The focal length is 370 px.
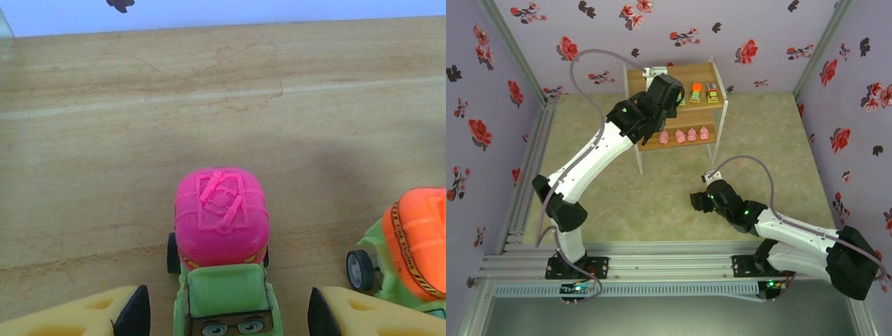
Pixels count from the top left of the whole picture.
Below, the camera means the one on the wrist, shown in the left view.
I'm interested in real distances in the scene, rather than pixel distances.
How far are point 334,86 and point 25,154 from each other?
139 mm

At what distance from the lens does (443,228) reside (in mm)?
94

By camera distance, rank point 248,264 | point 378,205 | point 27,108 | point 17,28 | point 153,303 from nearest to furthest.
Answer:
point 248,264, point 153,303, point 378,205, point 27,108, point 17,28

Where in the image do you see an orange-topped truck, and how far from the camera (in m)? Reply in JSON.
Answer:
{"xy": [438, 246], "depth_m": 0.091}

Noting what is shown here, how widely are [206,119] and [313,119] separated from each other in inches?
1.85

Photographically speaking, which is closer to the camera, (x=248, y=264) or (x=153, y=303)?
(x=248, y=264)

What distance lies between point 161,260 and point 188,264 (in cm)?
2.9

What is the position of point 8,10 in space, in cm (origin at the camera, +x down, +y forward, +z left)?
(-18.5, 43.0, 25.1)

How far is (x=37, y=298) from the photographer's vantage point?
0.378ft

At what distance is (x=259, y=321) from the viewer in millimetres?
91

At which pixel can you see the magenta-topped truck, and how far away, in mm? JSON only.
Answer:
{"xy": [221, 270], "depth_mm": 93}

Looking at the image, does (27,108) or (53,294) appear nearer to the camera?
(53,294)

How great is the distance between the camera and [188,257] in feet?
0.31

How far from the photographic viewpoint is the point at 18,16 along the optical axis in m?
0.44

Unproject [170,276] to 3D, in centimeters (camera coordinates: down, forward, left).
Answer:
(3.6, 12.1, 1.7)

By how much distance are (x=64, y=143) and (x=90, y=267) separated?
0.06 m

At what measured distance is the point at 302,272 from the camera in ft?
0.41

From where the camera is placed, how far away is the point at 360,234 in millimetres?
132

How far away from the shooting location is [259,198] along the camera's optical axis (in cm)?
10.1
